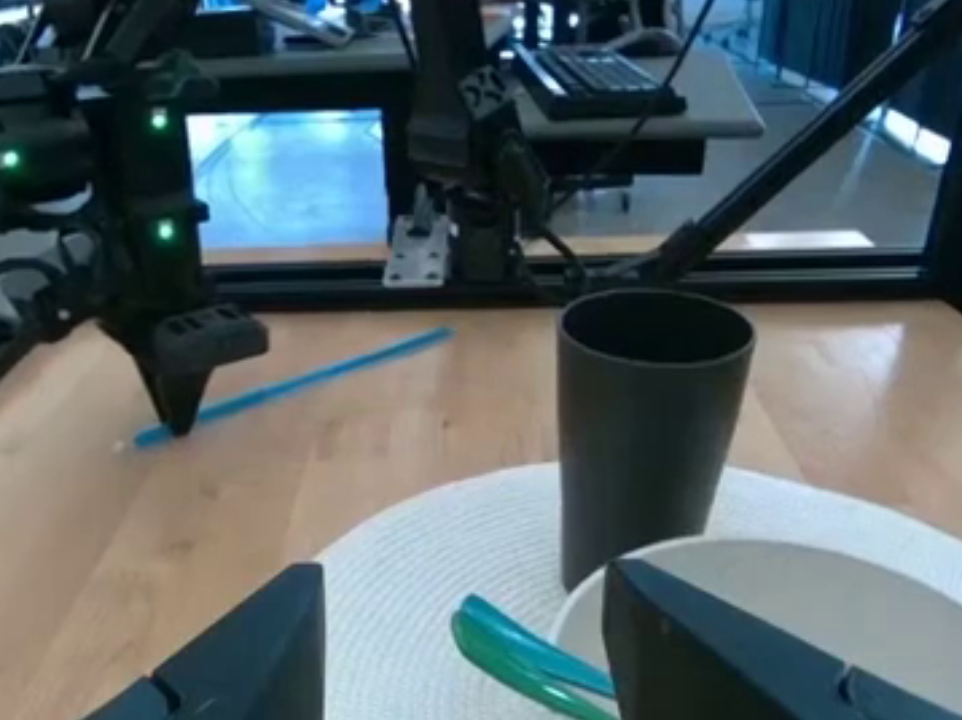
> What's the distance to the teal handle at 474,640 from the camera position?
It's roughly 0.244 m from the lens.
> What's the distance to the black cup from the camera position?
It's roughly 0.334 m from the lens.
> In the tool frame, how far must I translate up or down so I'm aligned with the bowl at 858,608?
The gripper should go 0.109 m down.
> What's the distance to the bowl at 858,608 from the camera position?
It's roughly 0.312 m from the lens.
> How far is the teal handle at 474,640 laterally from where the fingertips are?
For the teal handle at 474,640: 0.016 m right.
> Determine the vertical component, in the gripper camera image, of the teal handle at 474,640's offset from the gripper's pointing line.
Jog 0.081 m down.
